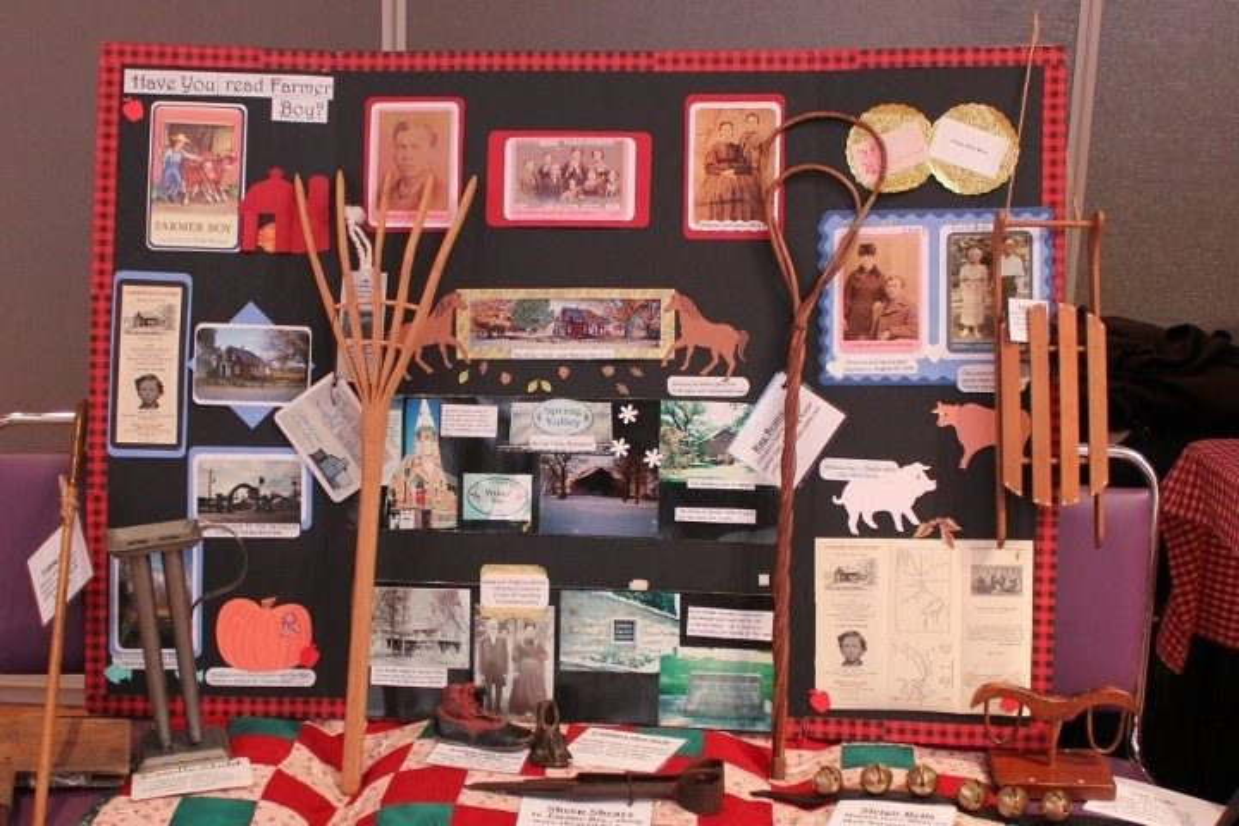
Q1. what is distance of the photograph of man in hat near (864, 296) to the camera
Answer in feet. No need to be exact. Digits only.
A1. 7

Q2. Is the display board near (570, 376) more than 14 feet from where the picture was taken? Return a boolean.
A2. false

Q3. What depth does the camera see the portrait photograph of man near (413, 159) at in feet? No need to be exact. Digits only.
A3. 7

